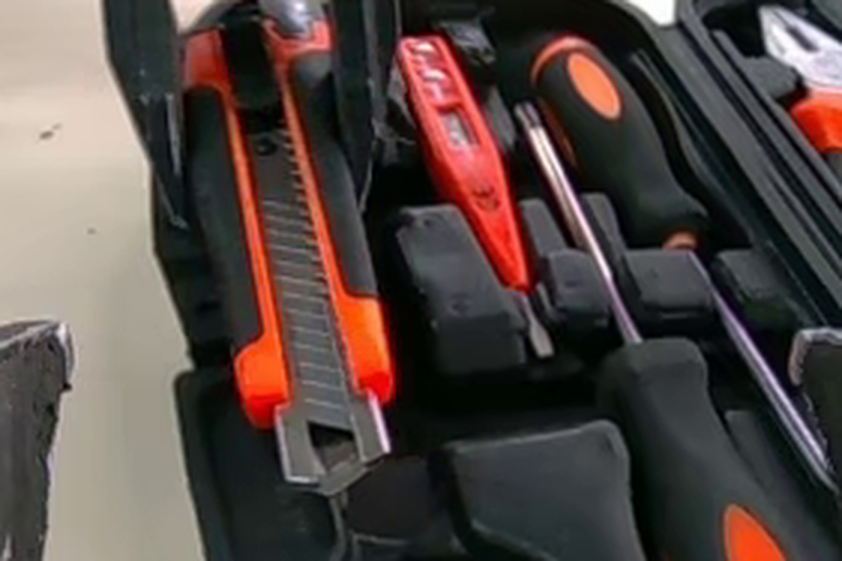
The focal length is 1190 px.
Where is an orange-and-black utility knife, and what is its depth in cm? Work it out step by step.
Pixel: (268, 175)
Endpoints: (211, 258), (364, 228)
Size in the image = sqrt((364 - 211)**2 + (258 - 228)**2) = 156 px
True size ~ 3.1 cm
Distance from the camera = focal length * true size / size in the image = 1190 * 3.1 / 156 = 23.6 cm
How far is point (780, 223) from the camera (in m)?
0.267
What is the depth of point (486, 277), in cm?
25.6
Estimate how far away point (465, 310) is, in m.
0.250
